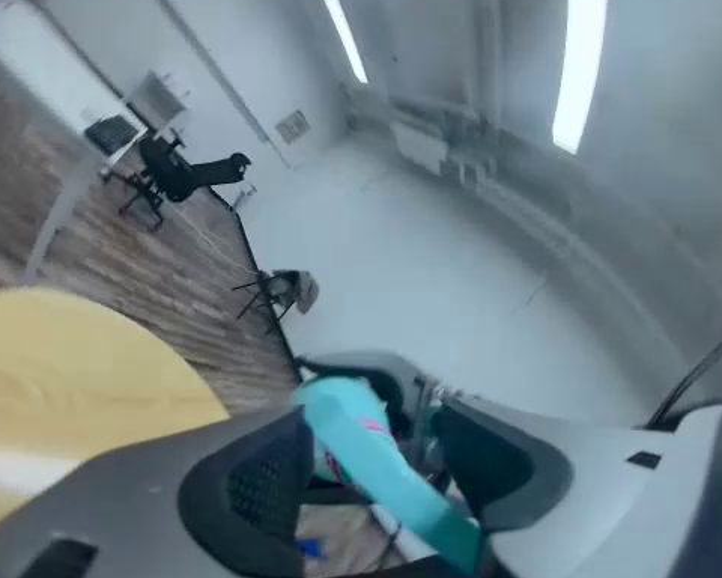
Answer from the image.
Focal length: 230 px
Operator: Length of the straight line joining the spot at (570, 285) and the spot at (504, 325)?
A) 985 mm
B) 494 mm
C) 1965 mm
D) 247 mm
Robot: A
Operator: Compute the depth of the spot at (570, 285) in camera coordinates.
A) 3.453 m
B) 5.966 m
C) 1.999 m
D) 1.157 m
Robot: C
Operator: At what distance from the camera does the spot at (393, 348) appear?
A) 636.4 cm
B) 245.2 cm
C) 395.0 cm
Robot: B
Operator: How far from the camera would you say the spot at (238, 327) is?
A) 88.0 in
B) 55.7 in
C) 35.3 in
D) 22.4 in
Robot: A
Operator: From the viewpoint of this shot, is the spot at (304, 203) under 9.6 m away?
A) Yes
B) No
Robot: A
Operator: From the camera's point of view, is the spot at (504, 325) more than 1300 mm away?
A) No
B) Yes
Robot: B
